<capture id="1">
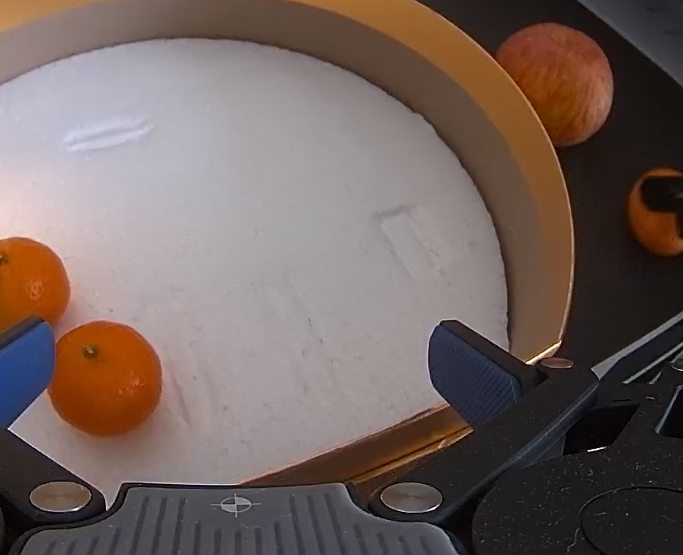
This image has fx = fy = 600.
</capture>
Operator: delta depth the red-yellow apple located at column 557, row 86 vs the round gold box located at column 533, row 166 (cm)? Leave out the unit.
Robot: 6.8
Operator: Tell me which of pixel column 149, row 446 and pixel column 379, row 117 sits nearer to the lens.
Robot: pixel column 149, row 446
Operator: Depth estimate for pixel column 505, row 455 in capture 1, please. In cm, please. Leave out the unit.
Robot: 7.6
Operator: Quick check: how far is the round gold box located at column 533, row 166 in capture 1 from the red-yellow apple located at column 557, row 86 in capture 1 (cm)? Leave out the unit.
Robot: 9.9
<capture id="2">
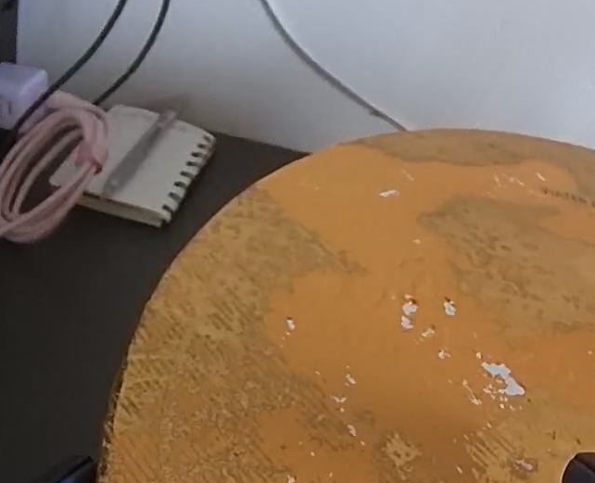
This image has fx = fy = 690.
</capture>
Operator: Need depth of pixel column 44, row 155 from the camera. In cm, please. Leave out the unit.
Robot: 39.0
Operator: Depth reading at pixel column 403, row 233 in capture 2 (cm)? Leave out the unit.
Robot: 19.4
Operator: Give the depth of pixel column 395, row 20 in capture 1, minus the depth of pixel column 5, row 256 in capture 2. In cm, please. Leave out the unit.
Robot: -5.1
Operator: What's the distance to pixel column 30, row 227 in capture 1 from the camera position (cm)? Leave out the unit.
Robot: 27.2
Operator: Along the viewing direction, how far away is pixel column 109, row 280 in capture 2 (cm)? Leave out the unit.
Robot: 35.6
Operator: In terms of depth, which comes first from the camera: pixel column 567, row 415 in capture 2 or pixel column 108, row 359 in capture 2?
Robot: pixel column 567, row 415 in capture 2
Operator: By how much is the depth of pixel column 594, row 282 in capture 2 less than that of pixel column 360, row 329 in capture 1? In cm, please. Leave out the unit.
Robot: 5.9
